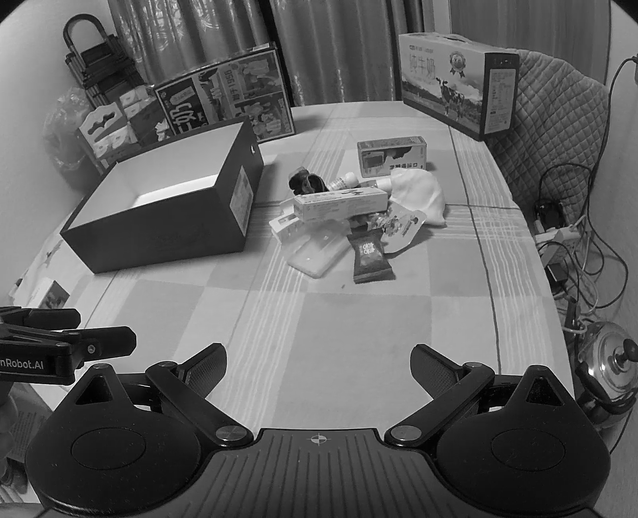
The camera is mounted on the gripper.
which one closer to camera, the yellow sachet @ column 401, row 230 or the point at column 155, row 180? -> the yellow sachet @ column 401, row 230
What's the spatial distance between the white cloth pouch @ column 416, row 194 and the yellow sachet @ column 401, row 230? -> about 2.4 inches
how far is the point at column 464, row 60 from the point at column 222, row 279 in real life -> about 23.4 inches
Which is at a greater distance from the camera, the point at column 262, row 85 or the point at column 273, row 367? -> the point at column 262, row 85
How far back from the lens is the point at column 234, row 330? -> about 13.4 inches
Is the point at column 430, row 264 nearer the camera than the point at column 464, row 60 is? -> yes
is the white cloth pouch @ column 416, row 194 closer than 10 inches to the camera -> no
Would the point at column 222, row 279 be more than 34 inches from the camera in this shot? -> no
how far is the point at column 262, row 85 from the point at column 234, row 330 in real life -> about 19.9 inches
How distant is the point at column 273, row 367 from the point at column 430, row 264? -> about 8.8 inches
